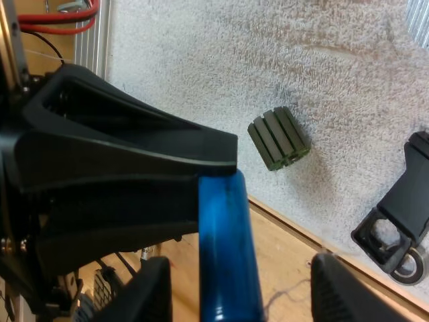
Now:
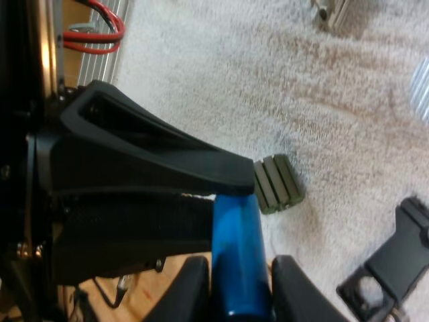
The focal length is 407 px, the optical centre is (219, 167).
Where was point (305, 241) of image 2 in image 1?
[316, 191]
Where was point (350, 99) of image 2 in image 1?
[347, 38]
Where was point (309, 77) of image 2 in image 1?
[302, 21]
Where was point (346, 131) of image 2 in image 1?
[346, 73]
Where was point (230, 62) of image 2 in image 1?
[220, 18]
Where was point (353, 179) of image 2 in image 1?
[358, 122]
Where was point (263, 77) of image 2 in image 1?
[255, 29]
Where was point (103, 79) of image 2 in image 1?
[97, 57]
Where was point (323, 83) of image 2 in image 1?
[317, 26]
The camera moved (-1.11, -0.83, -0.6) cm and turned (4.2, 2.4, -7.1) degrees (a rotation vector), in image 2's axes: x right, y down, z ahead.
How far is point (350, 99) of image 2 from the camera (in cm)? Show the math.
In image 1: (347, 38)
Lens distortion: small
With the camera's turn undone = (347, 38) rotated by (-4.2, -2.4, 7.1) degrees = (339, 87)
Shift in y = 87 − 99 = -12 px
Pixels from centre = 87 − 167 = -80 px
Depth = (focal length × move down − pixels from centre × move ahead) ÷ shift = (407 × (-0.83) − (-80) × (-0.6)) ÷ (-12) = (-337.81 − 48) ÷ (-12) = -385.81 ÷ (-12) = 32.2 cm
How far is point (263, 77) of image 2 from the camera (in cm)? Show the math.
In image 1: (255, 29)
Lens distortion: small
With the camera's turn undone = (255, 29) rotated by (-4.2, -2.4, 7.1) degrees = (252, 66)
Shift in x = 252 − 263 = -11 px
Pixels from centre = 252 − 219 = 33 px
Depth = (focal length × move right − pixels from centre × move ahead) ÷ shift = (407 × (-1.11) − 33 × (-0.6)) ÷ (-11) = (-451.77 − (-19.8)) ÷ (-11) = -431.97 ÷ (-11) = 39.3 cm
